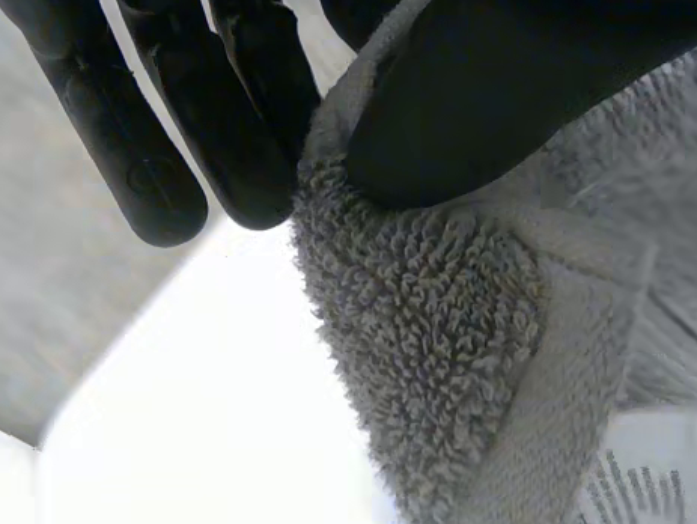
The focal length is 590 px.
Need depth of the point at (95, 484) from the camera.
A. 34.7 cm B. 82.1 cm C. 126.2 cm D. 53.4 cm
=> D.
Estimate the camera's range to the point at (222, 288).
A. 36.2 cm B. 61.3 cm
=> B.
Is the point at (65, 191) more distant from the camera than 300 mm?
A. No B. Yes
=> B.
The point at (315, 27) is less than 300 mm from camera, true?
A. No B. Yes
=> A.
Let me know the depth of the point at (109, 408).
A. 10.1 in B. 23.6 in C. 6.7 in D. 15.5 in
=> B.
